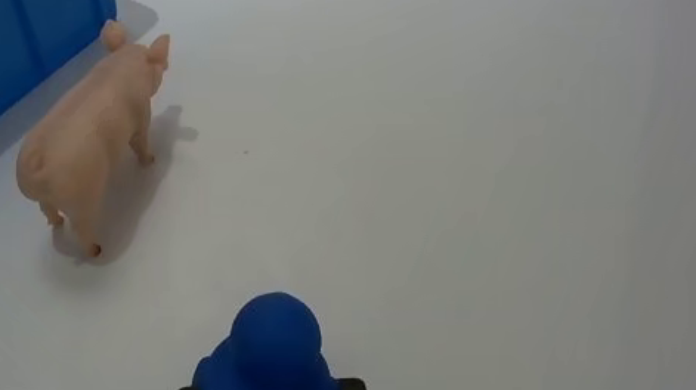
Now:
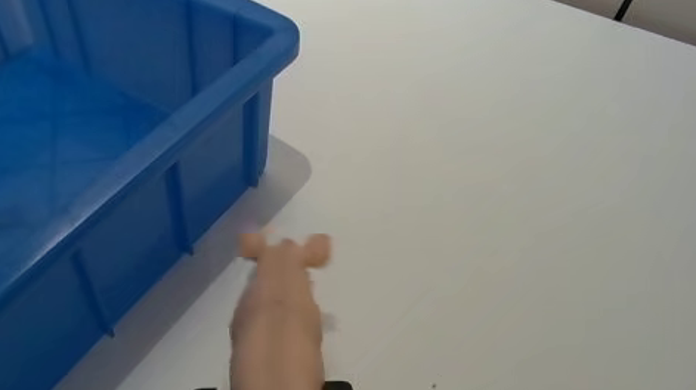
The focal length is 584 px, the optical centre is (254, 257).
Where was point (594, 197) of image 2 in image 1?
[396, 23]
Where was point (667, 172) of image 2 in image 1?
[458, 4]
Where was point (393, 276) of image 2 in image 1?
[221, 85]
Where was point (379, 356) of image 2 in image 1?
[204, 136]
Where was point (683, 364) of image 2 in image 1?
[450, 126]
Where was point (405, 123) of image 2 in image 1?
out of view
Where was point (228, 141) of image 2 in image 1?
out of view
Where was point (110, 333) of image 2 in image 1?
out of view
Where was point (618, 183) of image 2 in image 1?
[417, 14]
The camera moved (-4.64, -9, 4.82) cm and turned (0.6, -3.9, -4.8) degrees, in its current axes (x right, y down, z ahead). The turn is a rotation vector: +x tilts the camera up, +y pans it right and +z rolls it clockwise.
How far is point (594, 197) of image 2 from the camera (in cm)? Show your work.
In image 1: (396, 23)
Lens distortion: small
Corrected for the turn = (396, 23) rotated by (-0.6, 3.9, 4.8) degrees = (457, 40)
Parallax in y = 40 - 197 = -157 px
Pixels from centre = 40 - 257 = -217 px
Depth = (focal length * move down - pixels from centre * move ahead) / parallax = (584 * (-9) - (-217) * 4.82) / (-157) = (-5256 - (-1045.94)) / (-157) = -4210.06 / (-157) = 26.8 cm
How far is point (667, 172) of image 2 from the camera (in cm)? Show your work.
In image 1: (458, 4)
Lens distortion: small
Corrected for the turn = (458, 4) rotated by (-0.6, 3.9, 4.8) degrees = (524, 24)
Parallax in y = 24 - 172 = -148 px
Pixels from centre = 24 - 257 = -233 px
Depth = (focal length * move down - pixels from centre * move ahead) / parallax = (584 * (-9) - (-233) * 4.82) / (-148) = (-5256 - (-1123.06)) / (-148) = -4132.94 / (-148) = 27.9 cm
